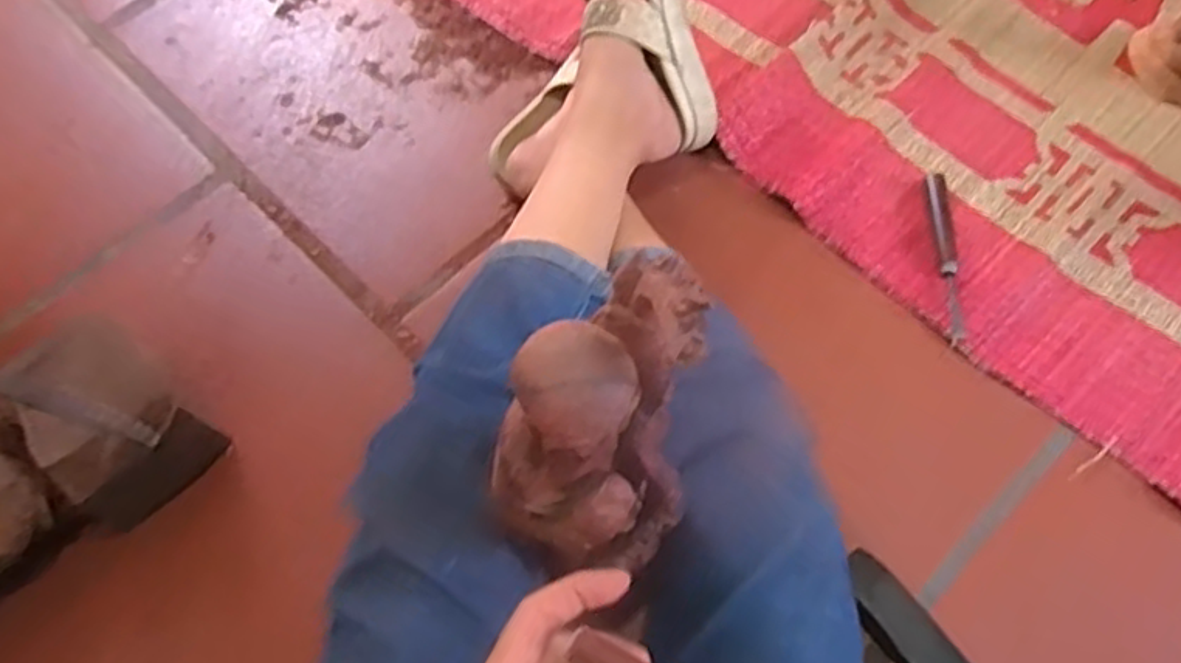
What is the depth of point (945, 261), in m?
0.835
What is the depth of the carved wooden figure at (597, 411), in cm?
43.9
